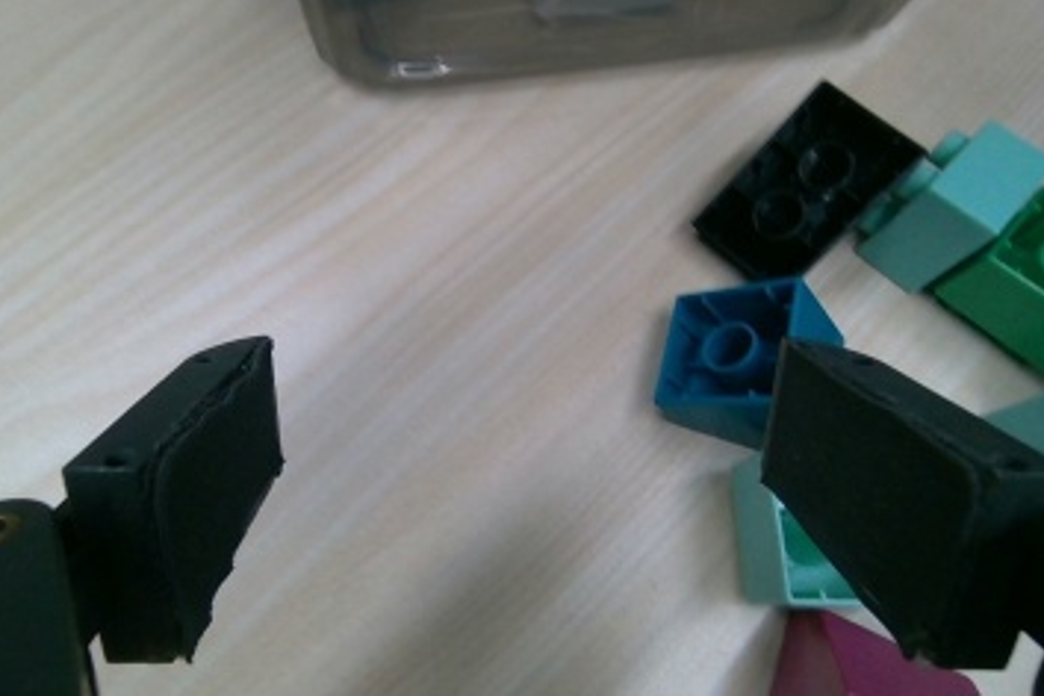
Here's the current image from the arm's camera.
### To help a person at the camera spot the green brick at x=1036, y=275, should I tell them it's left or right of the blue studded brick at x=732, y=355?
Right

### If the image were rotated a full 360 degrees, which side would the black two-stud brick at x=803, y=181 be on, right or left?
Right

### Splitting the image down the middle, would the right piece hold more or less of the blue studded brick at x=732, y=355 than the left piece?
More

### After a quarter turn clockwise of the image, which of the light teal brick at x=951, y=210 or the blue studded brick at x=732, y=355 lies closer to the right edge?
The light teal brick

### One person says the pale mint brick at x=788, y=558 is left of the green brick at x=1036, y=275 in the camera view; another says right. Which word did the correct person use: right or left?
Left

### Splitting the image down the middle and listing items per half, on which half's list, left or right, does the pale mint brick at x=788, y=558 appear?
Right

